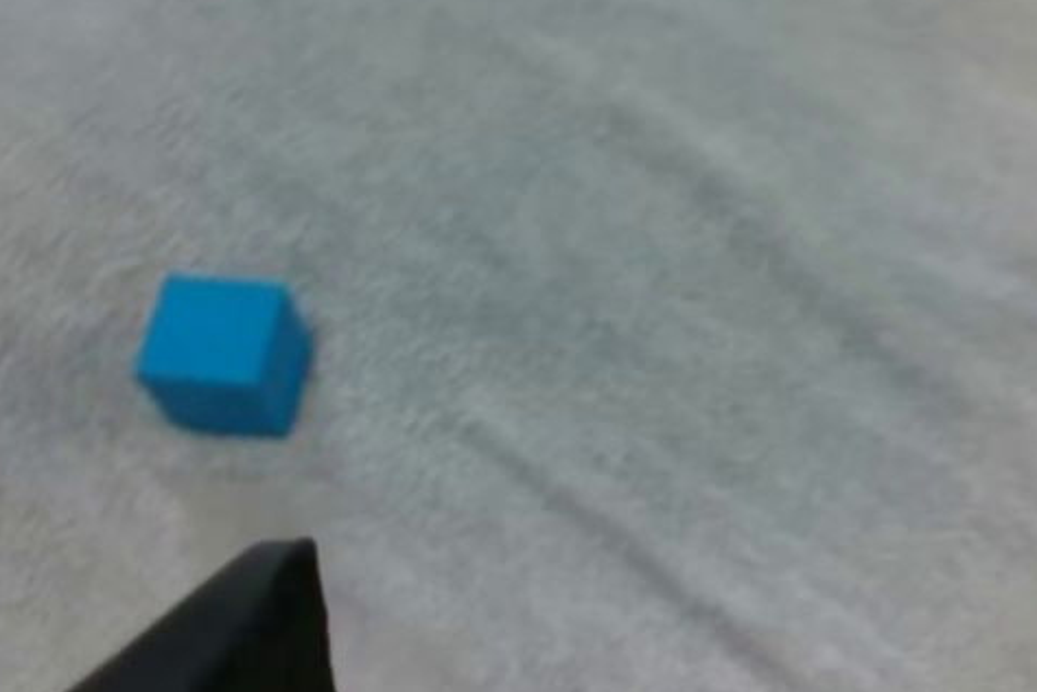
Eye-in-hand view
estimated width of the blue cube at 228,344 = 5.8 centimeters.
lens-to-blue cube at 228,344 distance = 43.5 centimeters.
